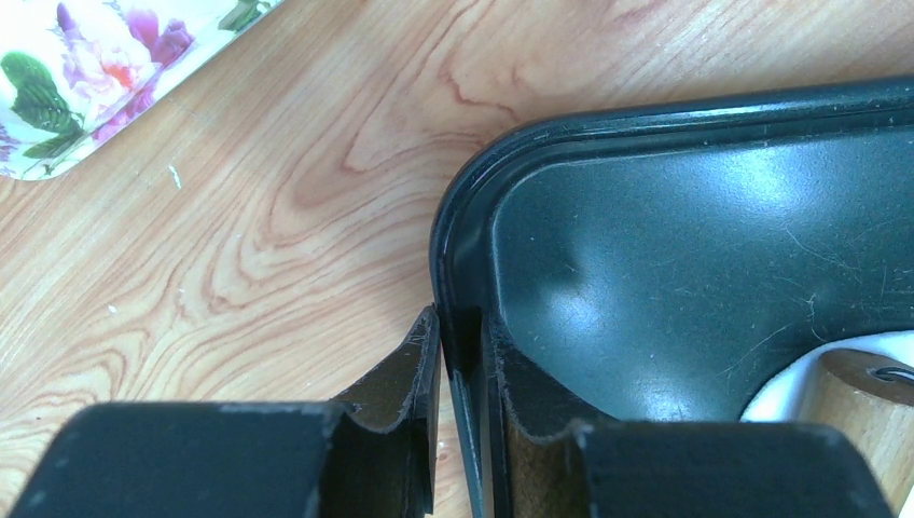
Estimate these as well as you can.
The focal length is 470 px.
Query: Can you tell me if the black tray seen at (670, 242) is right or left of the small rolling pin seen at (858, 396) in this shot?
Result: left
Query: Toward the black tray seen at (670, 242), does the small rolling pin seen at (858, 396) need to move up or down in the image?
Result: up
